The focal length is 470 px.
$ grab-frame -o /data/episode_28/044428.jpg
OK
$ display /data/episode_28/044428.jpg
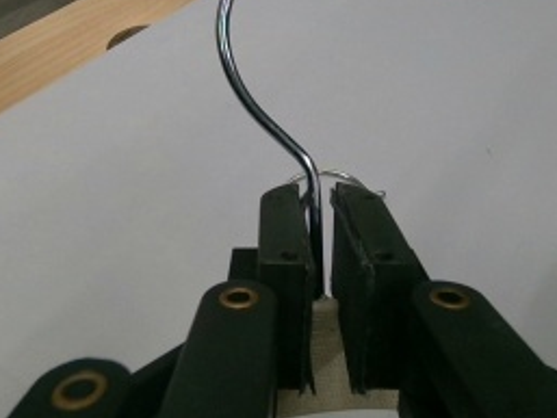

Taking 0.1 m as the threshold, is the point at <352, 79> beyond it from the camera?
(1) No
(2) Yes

2

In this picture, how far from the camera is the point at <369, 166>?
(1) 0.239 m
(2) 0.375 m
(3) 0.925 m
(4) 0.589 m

1

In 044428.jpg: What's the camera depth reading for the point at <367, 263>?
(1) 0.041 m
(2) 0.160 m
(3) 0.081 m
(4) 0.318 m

3

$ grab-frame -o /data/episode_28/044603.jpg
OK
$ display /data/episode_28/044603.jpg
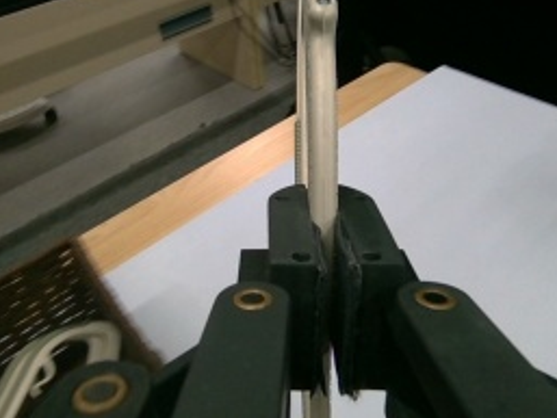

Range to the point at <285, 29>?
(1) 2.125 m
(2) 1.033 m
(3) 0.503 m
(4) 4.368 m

1

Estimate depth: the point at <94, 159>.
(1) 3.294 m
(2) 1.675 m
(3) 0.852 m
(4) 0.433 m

2

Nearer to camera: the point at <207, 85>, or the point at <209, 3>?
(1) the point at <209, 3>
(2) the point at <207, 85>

1

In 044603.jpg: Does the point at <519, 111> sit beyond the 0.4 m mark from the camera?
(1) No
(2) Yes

2

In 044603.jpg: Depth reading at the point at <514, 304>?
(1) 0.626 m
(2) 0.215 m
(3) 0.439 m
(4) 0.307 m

3

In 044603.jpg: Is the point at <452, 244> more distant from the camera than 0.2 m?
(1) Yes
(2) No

1

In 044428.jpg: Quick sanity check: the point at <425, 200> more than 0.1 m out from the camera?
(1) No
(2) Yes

2

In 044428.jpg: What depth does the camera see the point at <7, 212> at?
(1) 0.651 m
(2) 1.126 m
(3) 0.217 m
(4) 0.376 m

3

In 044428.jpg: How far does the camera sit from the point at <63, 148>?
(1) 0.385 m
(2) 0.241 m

2

